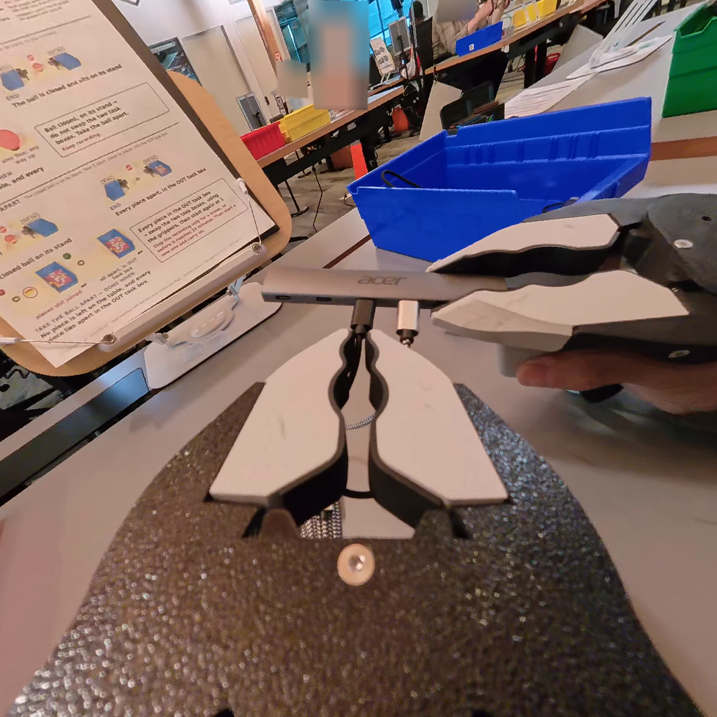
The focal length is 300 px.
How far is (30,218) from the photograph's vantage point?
0.986 feet

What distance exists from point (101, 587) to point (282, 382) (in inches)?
2.26

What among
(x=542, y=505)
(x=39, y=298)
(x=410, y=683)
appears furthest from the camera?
(x=39, y=298)

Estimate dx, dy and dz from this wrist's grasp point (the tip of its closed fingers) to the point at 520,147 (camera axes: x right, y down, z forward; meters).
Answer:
(0.226, -0.283, 0.275)

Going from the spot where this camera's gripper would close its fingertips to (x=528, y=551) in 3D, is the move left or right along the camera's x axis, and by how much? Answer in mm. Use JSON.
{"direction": "right", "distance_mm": 31}

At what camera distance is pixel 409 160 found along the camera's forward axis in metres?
0.489

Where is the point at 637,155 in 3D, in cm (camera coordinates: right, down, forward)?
(30.5, -22.2, 32.9)

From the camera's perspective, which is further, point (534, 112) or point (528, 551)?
point (534, 112)

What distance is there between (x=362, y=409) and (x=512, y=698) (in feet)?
0.791

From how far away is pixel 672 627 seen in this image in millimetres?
132

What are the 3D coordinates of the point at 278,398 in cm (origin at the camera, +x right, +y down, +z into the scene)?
(-2.3, 1.2, 8.8)

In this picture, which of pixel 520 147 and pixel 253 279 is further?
pixel 253 279

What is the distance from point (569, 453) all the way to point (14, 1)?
0.658m

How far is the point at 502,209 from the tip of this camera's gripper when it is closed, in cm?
22.3

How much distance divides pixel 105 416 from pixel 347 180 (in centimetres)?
414.1

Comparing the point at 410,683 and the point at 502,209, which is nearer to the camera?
the point at 410,683

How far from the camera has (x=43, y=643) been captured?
22.1 centimetres

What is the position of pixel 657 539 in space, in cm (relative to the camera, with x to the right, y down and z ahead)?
(15.2, 9.2, 15.3)

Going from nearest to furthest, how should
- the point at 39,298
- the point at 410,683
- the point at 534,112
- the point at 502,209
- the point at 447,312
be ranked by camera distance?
1. the point at 410,683
2. the point at 447,312
3. the point at 502,209
4. the point at 39,298
5. the point at 534,112

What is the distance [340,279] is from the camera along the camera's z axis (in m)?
0.153

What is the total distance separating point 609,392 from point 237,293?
516 millimetres

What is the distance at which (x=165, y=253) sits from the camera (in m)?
0.346

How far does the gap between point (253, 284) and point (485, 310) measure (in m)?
0.516

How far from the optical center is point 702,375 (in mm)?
135

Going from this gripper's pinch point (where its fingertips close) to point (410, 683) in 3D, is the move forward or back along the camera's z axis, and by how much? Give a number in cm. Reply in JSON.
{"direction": "back", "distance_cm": 10.5}

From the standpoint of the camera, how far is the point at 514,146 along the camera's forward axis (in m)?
0.423

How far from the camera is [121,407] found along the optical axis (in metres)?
0.418
